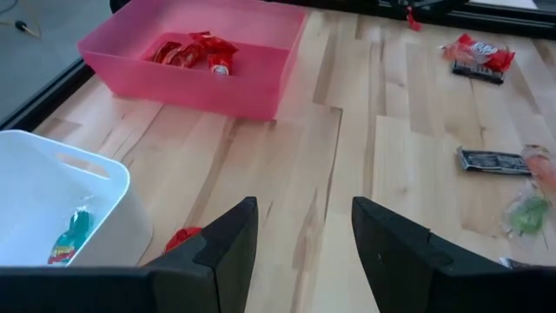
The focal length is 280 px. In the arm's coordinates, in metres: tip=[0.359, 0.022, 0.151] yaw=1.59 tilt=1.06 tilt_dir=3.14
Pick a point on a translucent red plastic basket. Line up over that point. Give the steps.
Translucent red plastic basket: at (259, 25)
Going straight down, the gripper lands at: (286, 307)
Offset right in the image ≈ -0.041 m
Offset up in the image ≈ 0.383 m
Image right, in the arm's axes = (cos(yaw), sin(yaw)) = (cos(1.59), sin(1.59)) = (-0.019, 1.000)
Image up, in the arm's axes = (-sin(yaw), cos(yaw)) = (-1.000, -0.019)
Move = offset right × image right + offset up × image up = -0.041 × (-0.019, 1.000) + 0.383 × (-1.000, -0.019) = (-0.382, -0.048) m
Goal = tip + move = (0.359, 0.022) + (-0.382, -0.048) = (-0.023, -0.026) m
Distance to move = √((-0.382)² + (-0.048)²) = 0.385 m
Lined up before moving (within 0.02 m)? 0.385 ≥ 0.02, so no
